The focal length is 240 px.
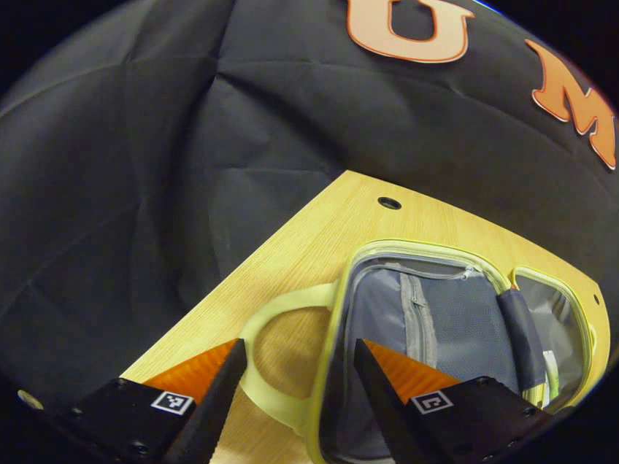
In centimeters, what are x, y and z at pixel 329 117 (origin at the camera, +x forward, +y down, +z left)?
(56.2, -35.1, -5.6)

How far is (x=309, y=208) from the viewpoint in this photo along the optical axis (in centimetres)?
46.4

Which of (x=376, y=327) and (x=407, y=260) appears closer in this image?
(x=376, y=327)

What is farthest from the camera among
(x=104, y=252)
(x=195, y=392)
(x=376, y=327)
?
(x=104, y=252)

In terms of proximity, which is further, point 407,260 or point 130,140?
point 130,140

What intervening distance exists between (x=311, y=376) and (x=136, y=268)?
2.558ft

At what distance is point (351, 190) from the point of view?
0.564m

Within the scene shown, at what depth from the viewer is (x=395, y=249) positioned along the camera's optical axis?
266 mm

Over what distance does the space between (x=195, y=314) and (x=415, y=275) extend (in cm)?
26.4

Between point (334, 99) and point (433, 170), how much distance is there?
33.1cm

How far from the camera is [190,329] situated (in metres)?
0.196

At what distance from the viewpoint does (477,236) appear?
0.462 metres

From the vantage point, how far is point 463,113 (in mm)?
390

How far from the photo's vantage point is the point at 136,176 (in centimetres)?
51.1

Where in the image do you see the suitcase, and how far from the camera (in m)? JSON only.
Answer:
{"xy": [425, 326], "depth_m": 0.207}

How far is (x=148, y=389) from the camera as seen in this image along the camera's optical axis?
0.056 metres

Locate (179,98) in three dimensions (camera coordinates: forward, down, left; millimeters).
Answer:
(486, -438, 361)

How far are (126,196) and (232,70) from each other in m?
0.527
